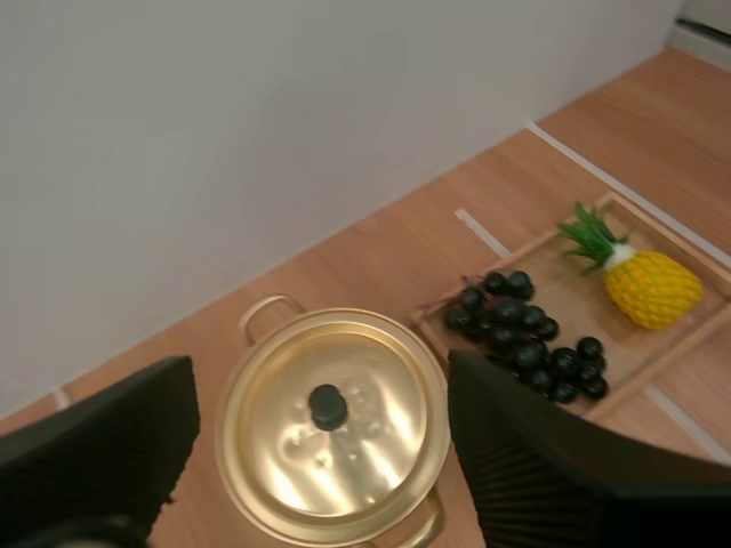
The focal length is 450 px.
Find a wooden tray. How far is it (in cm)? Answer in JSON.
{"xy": [637, 353], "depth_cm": 38.8}
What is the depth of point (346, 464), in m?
0.301
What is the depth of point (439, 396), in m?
0.319
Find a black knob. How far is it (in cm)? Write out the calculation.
Location: (328, 405)
Endpoints: (323, 384), (333, 429)
Size in the image = sqrt((333 - 323)^2 + (429 - 384)^2) = 46 px
True size: about 3.3 cm
Distance from the camera = focal length * true size / size in the image = 450 * 3.3 / 46 = 32.3 cm
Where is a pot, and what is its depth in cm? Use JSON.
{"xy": [334, 428], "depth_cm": 30.9}
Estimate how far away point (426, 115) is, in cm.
46.8
